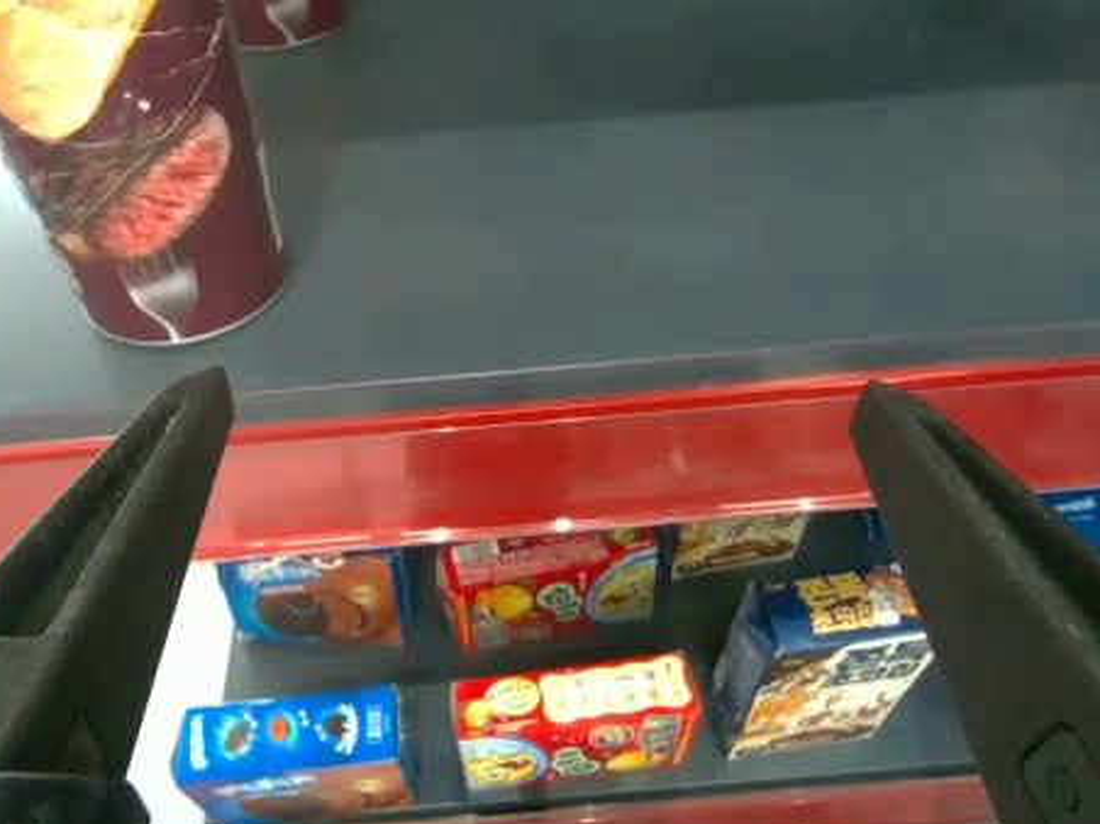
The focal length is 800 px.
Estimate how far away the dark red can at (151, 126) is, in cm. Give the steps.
Physical span ≈ 6.2 cm
Opposite edges: (23, 191), (242, 82)
Span in the image = √((242 - 23)² + (191 - 82)²) = 245 px
Depth = focal length × physical span / span in the image = 800 × 6.2 / 245 = 20.2 cm
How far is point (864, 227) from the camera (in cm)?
25.5
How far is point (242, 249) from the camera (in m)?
0.22
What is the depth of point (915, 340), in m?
0.22
